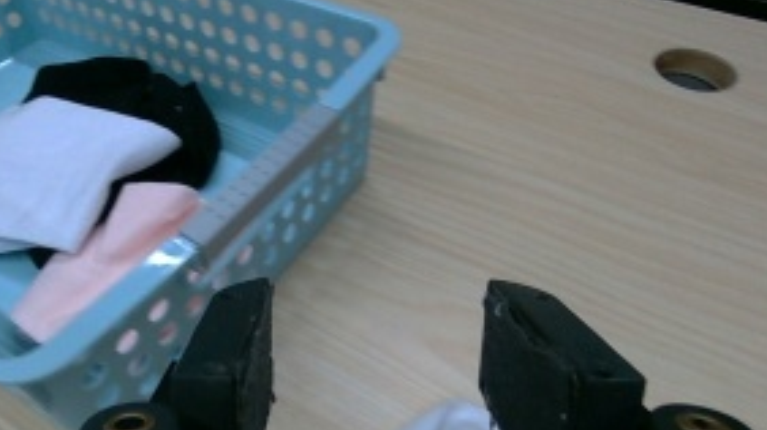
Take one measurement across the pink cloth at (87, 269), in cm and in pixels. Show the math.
Actual size: about 8.9 cm
Opposite edges: (23, 331), (174, 186)
Size in pixels = sqrt((174 - 23)^2 + (331 - 186)^2) = 209 px
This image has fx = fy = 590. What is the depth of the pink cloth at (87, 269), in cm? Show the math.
Distance = focal length * actual size / size in pixels = 590 * 8.9 / 209 = 25.1 cm
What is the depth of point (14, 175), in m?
0.27
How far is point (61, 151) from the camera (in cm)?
27.7
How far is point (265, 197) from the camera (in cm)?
20.3
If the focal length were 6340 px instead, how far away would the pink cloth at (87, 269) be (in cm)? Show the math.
Distance = focal length * actual size / size in pixels = 6340 * 8.9 / 209 = 270.0 cm
